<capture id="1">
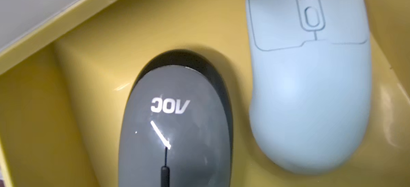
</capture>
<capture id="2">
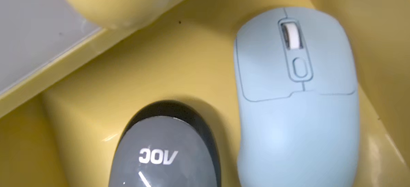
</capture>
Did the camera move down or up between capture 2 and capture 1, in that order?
Down
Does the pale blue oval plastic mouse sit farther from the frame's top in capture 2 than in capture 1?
Yes
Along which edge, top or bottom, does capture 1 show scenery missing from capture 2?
Bottom
